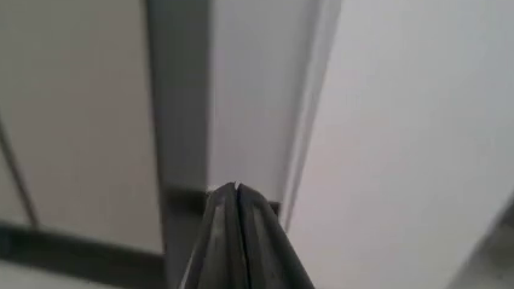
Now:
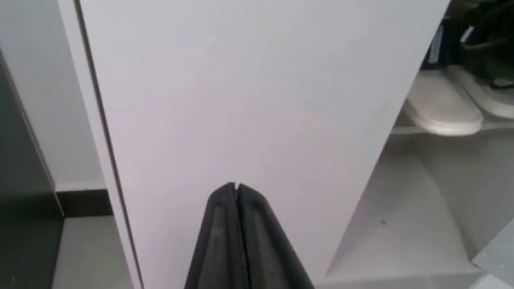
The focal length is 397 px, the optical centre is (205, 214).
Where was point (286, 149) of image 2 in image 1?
[436, 178]
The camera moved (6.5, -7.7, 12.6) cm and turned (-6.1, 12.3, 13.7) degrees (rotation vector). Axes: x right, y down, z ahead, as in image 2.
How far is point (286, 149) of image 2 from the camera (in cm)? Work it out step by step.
In image 1: (436, 178)
Lens distortion: small
With the camera's turn undone = (436, 178) rotated by (6.1, -12.3, -13.7) degrees = (319, 100)
Parallax in y = 100 − 149 = -49 px
Pixels from centre = 100 − 214 = -114 px
Depth = (focal length × move down − pixels from centre × move ahead) / parallax = (397 × (-7.7) − (-114) × 12.6) / (-49) = (-3056.9 − (-1436.4)) / (-49) = -1620.5 / (-49) = 33.1 cm
